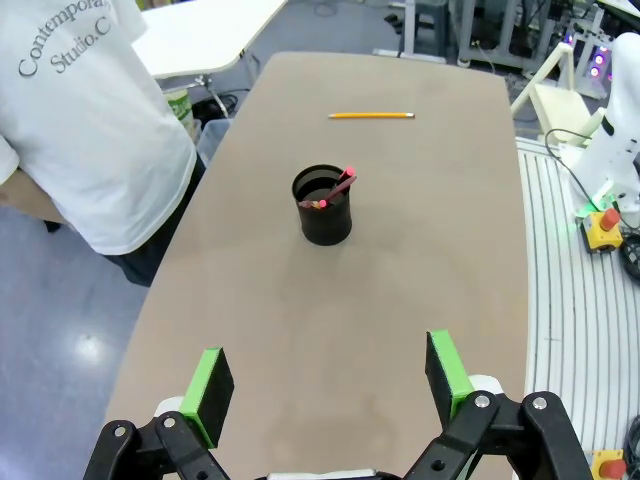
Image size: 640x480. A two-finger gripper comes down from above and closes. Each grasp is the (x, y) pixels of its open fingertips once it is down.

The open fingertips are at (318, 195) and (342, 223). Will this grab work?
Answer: Yes

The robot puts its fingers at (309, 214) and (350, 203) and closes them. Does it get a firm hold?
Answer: No

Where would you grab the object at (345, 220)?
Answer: [[334, 177], [356, 208]]

